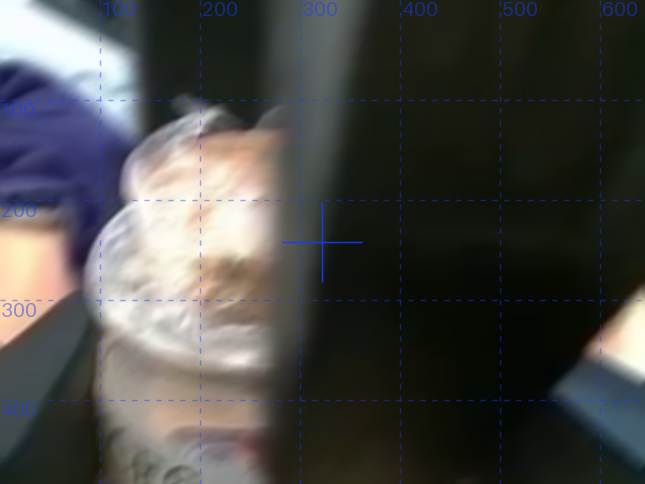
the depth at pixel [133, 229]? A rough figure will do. Around 91 mm.
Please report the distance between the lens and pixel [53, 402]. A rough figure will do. About 74 mm from the camera.
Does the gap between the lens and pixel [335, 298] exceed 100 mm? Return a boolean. False
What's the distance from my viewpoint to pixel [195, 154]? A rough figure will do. Its depth is about 98 mm.
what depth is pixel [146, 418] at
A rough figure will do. It's 83 mm away.
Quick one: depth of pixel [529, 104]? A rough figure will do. Pixel [529, 104] sits about 55 mm away.
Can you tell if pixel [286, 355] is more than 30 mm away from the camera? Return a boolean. True
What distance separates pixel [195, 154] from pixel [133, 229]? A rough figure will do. Looks like 13 mm.
